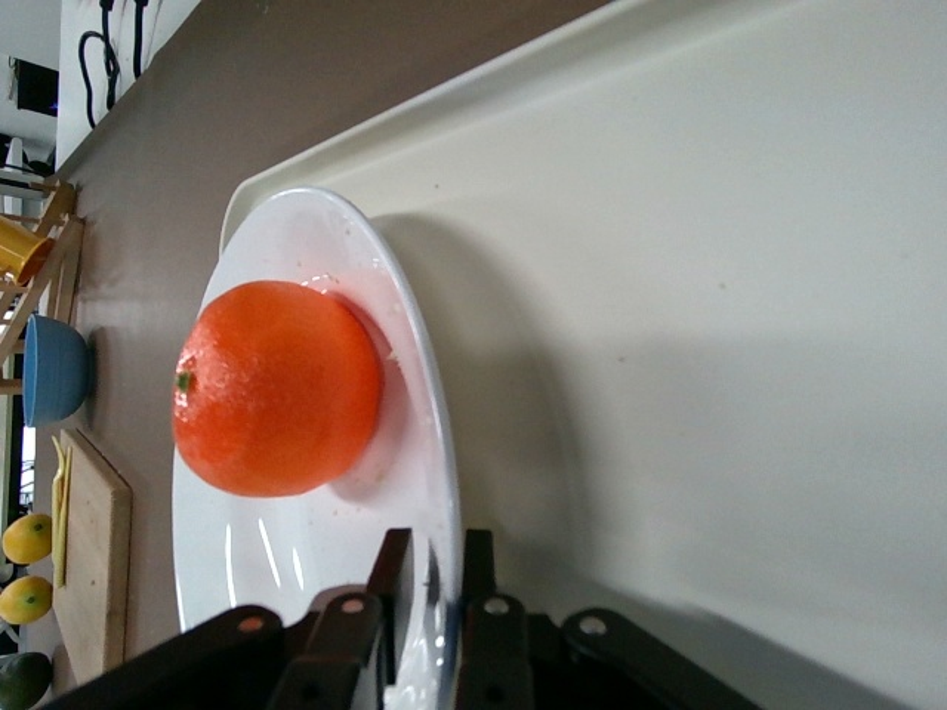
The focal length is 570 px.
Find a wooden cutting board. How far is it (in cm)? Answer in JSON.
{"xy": [91, 605], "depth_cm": 55.4}
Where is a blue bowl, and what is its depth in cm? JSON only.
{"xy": [56, 363], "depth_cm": 64.0}
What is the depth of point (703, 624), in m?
0.120
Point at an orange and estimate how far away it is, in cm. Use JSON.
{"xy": [277, 383], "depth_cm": 16.9}
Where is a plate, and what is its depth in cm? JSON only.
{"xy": [271, 553], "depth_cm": 25.2}
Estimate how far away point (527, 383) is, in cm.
15.9
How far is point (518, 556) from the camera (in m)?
0.159
